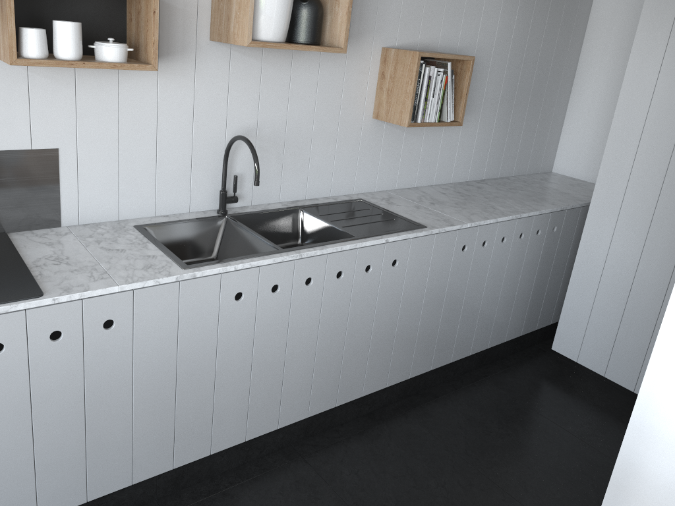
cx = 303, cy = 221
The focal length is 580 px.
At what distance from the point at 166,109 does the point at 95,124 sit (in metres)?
0.28

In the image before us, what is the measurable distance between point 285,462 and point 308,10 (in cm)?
181

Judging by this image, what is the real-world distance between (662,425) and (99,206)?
2.01m

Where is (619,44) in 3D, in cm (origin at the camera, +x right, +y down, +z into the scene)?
(196, -110, 362)

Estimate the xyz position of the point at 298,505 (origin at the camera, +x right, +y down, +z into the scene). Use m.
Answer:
(-0.02, 1.05, 2.17)

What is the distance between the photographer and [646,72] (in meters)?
2.71

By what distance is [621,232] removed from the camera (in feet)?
9.47

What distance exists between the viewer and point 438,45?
3031mm

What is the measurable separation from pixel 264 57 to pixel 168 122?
0.50 meters

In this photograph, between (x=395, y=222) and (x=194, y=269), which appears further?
(x=395, y=222)

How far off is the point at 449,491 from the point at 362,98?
1.78 metres

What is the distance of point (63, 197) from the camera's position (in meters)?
2.14

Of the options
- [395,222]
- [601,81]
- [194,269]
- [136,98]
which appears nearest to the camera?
[194,269]

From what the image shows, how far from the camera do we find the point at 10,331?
1606 millimetres

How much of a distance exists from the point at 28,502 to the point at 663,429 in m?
1.91

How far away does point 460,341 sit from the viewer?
299 cm

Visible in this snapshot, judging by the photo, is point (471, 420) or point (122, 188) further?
point (471, 420)

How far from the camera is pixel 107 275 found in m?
1.82

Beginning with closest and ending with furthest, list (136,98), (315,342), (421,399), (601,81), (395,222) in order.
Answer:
1. (136,98)
2. (315,342)
3. (395,222)
4. (421,399)
5. (601,81)

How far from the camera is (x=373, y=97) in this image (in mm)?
2881

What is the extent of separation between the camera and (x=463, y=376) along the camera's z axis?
10.2 ft

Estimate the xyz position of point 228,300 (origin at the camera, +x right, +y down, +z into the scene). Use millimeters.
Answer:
(-261, 272, 2020)

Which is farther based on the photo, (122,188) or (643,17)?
(643,17)
